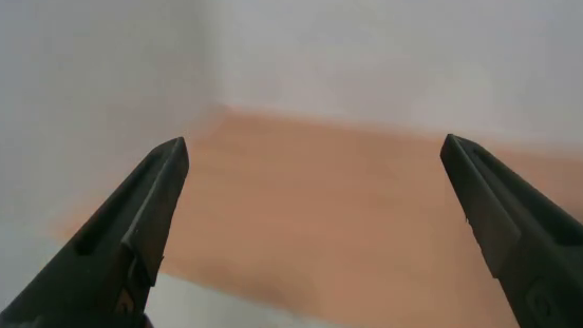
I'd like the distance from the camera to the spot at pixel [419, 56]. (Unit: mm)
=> 767
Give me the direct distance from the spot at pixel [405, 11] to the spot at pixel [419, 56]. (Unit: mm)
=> 104
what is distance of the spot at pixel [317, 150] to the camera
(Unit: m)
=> 0.713
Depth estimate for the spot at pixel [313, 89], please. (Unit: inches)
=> 34.4
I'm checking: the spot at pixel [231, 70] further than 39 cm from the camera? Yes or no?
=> yes
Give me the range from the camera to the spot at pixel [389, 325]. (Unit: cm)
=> 38.2
